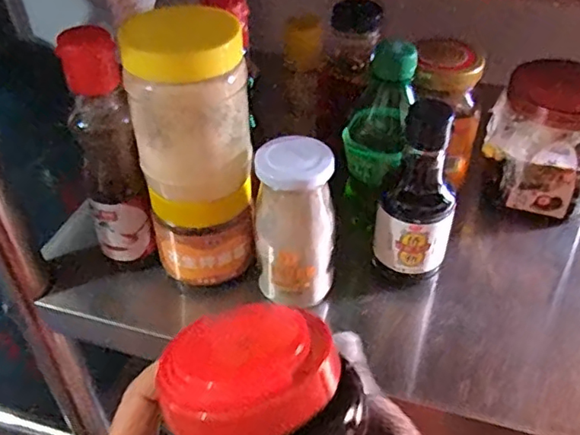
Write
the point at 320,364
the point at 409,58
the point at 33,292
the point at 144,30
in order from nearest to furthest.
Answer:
1. the point at 320,364
2. the point at 144,30
3. the point at 409,58
4. the point at 33,292

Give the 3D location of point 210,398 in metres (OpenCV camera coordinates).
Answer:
(-0.029, 0.066, 0.209)

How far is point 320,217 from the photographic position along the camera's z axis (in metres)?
0.374

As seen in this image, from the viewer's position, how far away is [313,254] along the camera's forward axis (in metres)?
0.379

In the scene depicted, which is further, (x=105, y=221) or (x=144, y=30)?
(x=105, y=221)

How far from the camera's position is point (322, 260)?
1.287ft

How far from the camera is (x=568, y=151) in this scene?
0.437 meters

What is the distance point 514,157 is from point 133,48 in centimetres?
29.5

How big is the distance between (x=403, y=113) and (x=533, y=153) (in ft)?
0.383

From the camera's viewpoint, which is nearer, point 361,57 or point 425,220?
point 425,220

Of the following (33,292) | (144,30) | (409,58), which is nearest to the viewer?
(144,30)

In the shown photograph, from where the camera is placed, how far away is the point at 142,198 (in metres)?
0.412

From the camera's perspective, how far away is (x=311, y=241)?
37.3cm

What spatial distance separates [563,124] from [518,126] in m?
0.032

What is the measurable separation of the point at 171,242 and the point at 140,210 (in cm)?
3.2

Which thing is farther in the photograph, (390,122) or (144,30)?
(390,122)

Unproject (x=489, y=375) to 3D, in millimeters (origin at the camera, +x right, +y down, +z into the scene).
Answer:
(129, 102, 371)

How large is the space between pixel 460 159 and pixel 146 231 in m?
0.260

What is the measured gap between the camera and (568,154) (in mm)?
439

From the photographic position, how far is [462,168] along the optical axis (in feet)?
1.599

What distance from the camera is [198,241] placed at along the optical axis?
0.411m

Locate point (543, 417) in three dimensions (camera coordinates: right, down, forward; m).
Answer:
(0.156, 0.123, 0.353)
